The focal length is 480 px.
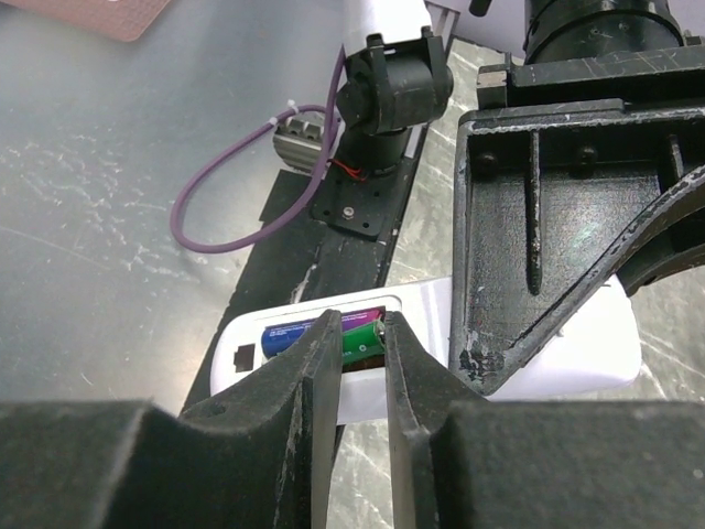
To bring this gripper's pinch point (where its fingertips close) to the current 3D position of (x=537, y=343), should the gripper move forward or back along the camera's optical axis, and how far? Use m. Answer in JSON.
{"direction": "back", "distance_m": 0.021}

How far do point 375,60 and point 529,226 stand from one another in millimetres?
269

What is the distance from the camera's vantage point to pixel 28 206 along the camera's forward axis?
0.44 m

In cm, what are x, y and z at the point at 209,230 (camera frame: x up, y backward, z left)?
(3.1, -45.1, 13.1)

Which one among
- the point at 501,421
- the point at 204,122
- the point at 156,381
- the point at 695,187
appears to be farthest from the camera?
the point at 204,122

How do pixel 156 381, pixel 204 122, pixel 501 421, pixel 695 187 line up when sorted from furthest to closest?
1. pixel 204 122
2. pixel 156 381
3. pixel 695 187
4. pixel 501 421

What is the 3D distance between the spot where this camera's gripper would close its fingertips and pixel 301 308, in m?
0.03

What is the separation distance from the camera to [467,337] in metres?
0.14

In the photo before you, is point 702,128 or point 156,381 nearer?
point 702,128

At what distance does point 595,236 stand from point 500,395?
0.06 meters

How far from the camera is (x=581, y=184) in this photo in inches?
5.67

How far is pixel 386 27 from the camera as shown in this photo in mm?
366

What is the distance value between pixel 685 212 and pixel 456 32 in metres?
0.62

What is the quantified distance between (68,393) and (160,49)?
0.39 metres

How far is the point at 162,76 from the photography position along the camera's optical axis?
53.1cm

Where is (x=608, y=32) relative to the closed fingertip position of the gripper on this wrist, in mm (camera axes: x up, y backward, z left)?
(98, -9, -85)

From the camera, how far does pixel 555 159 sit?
146 mm

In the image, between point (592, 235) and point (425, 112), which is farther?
point (425, 112)

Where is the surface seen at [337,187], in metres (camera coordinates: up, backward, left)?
(0.077, -0.482, 0.014)

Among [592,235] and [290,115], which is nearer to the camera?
[592,235]

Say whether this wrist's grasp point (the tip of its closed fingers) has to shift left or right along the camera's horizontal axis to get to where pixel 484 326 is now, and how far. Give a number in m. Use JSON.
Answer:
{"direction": "right", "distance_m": 0.035}

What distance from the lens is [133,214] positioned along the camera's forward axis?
450mm

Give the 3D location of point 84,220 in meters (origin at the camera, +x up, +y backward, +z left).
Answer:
(0.039, -0.441, 0.240)

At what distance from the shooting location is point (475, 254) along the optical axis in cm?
14.5

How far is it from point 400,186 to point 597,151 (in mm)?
360

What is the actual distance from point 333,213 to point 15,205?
0.28m

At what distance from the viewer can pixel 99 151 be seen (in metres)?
0.48
